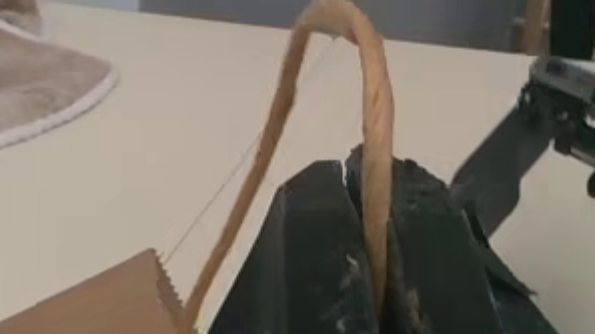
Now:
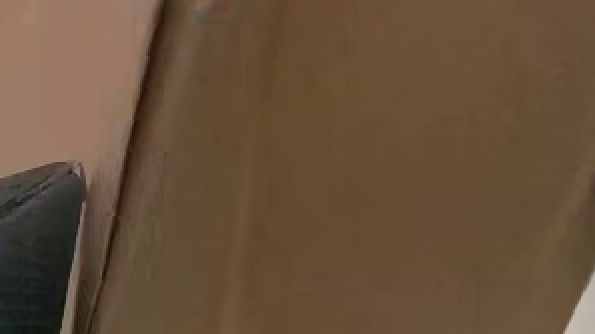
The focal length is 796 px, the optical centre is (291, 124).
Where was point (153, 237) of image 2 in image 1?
out of view
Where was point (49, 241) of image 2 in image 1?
on the gripper
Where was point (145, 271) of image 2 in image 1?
out of view
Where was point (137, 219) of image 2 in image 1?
out of view
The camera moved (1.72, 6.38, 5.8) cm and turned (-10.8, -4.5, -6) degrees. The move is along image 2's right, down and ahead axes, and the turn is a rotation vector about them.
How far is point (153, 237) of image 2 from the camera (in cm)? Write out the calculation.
Same point in image 1: out of view, so can't triangulate
Depth by eye ≈ 9.7 cm
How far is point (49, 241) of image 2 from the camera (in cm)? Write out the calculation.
Same point in image 1: it moves with the camera, so can't triangulate
Depth by eye ≈ 8.4 cm
